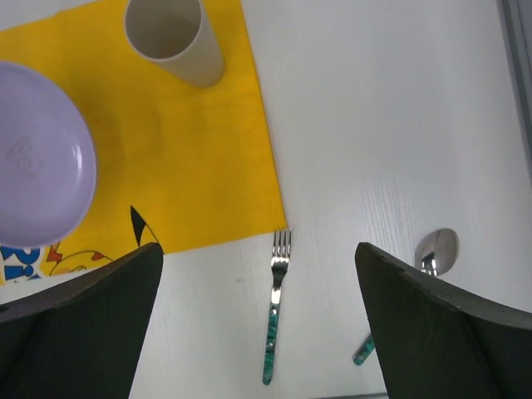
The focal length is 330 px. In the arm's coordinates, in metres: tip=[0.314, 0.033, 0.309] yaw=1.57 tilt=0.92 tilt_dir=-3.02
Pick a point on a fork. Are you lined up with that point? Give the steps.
Fork: pixel (277, 312)
Where the gripper would land if lowered straight down: (294, 226)
Gap right in the picture ≈ -0.022 m
Gap up in the picture ≈ -0.115 m
Picture right, in the arm's axes = (cos(yaw), sin(yaw)) = (cos(1.57), sin(1.57)) = (0.001, 1.000)
Picture up, in the arm's axes = (-sin(yaw), cos(yaw)) = (-1.000, 0.001)
Move = gap right × picture right + gap up × picture up = -0.022 × (0.001, 1.000) + (-0.115) × (-1.000, 0.001) = (0.115, -0.022) m
New position = tip + move = (0.314, 0.033) + (0.115, -0.022) = (0.429, 0.011) m
Length of the move = √(0.115² + (-0.022)²) = 0.117 m
Lined up (within 0.02 m)? 0.117 ≥ 0.02, so no
